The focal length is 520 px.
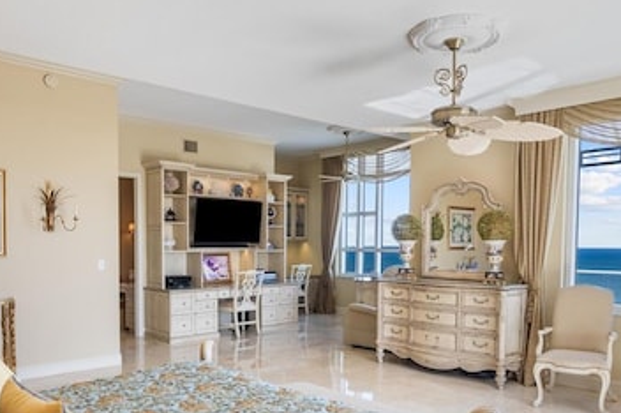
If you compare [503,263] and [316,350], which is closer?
[503,263]

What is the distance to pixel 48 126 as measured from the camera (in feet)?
15.5

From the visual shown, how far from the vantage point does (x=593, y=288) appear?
4402 mm

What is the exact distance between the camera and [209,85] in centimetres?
473

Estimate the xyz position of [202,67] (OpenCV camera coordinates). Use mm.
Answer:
(-875, -1121, 4272)

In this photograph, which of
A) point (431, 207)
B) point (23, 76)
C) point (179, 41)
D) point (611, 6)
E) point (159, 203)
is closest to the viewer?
point (611, 6)

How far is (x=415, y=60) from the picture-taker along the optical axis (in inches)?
157

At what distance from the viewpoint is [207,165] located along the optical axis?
7841 mm

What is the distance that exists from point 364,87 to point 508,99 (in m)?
1.52

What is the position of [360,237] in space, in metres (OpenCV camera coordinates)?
(0.92, 0.56, 9.25)

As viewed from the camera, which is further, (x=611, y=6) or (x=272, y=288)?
(x=272, y=288)

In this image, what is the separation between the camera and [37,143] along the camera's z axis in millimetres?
4683

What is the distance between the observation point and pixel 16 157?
15.0 feet

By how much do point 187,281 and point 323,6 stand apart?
4898mm

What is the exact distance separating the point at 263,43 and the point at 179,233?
4320 millimetres

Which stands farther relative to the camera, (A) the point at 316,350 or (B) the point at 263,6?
(A) the point at 316,350

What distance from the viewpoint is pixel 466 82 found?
449cm

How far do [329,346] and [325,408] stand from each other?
445 centimetres

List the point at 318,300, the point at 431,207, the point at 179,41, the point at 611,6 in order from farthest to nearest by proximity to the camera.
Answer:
the point at 318,300 → the point at 431,207 → the point at 179,41 → the point at 611,6

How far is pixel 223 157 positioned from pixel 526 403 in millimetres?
5475

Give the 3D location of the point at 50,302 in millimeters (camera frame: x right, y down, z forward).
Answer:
(-2348, 876, 4716)

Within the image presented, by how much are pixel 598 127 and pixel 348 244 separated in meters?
5.40

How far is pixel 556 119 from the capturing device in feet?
16.0
